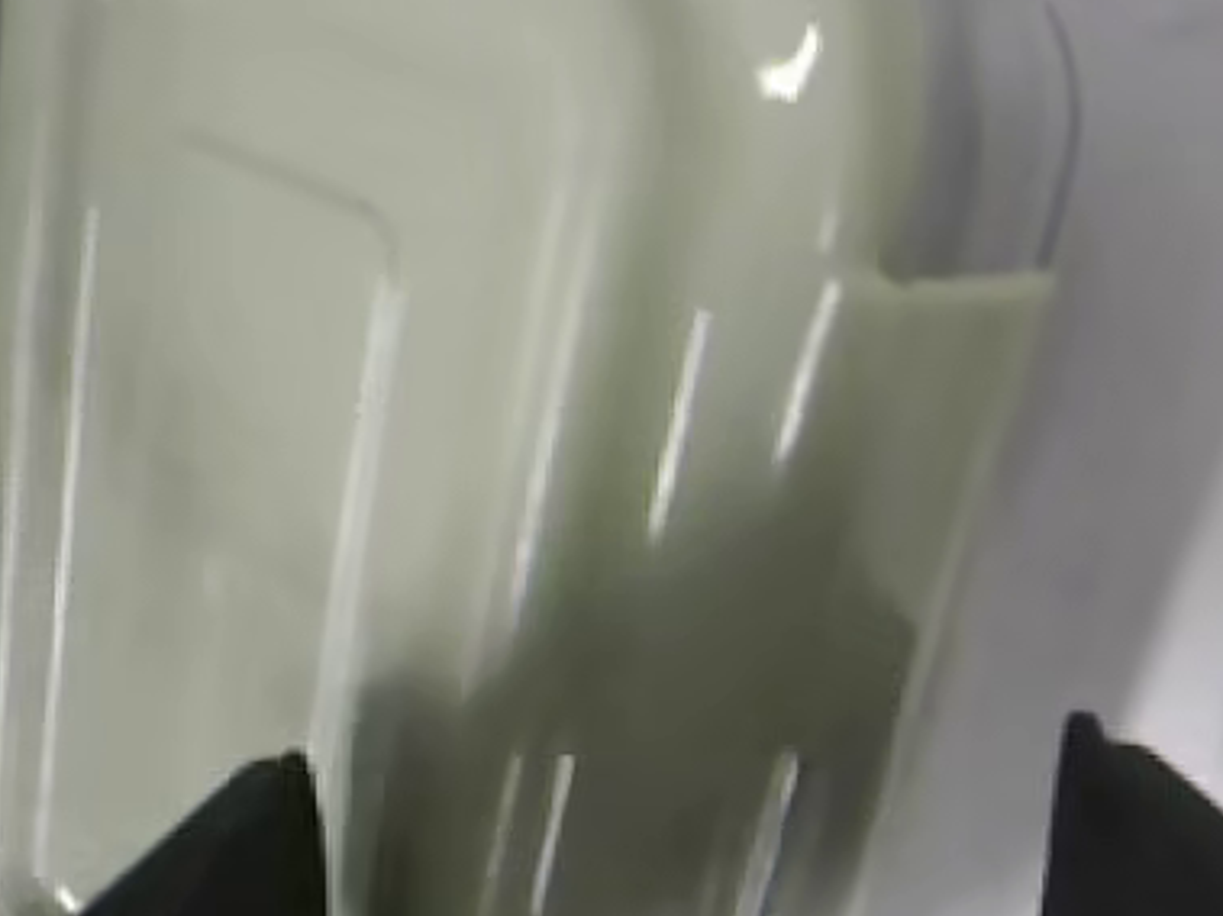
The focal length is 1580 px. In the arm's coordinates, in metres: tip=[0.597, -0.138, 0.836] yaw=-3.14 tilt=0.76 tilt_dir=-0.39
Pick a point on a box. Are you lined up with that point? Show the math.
Box: at (472, 443)
Going straight down, the gripper lands at: (1017, 693)
Offset right in the picture ≈ -0.012 m
Offset up in the picture ≈ 0.030 m
Picture right, in the arm's axes = (cos(yaw), sin(yaw)) = (cos(-3.14), sin(-3.14)) = (-1.000, -0.002)
Picture up, in the arm's axes = (-sin(yaw), cos(yaw)) = (0.002, -1.000)
Move = offset right · picture right + offset up · picture up = -0.012 · (-1.000, -0.002) + 0.030 · (0.002, -1.000) = (0.012, -0.030) m
Goal = tip + move = (0.597, -0.138) + (0.012, -0.030) = (0.609, -0.168) m
Distance to move = √(0.012² + (-0.030)²) = 0.032 m
Lined up (within 0.02 m)? 0.032 ≥ 0.02, so no
